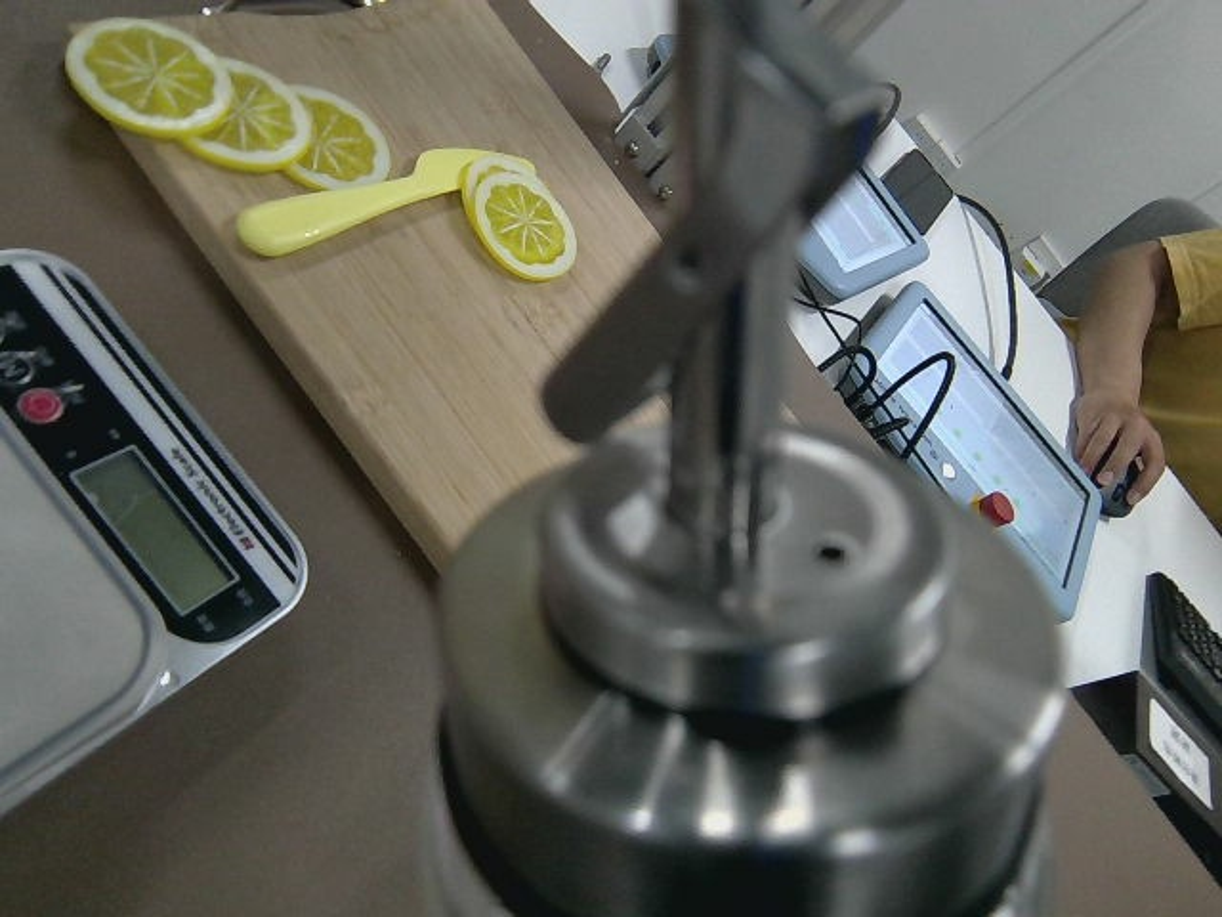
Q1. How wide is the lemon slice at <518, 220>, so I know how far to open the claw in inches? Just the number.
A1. 2.2

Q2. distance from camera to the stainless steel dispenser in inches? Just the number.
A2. 4.2

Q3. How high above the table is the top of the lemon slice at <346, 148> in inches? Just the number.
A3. 0.8

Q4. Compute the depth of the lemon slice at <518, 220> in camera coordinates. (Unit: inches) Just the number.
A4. 16.6

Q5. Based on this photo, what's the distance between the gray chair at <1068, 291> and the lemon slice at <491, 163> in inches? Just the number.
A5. 47.1

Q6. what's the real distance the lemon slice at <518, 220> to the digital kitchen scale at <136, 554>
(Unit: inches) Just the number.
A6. 9.2

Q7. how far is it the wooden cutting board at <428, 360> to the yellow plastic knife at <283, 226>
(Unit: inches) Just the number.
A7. 3.0

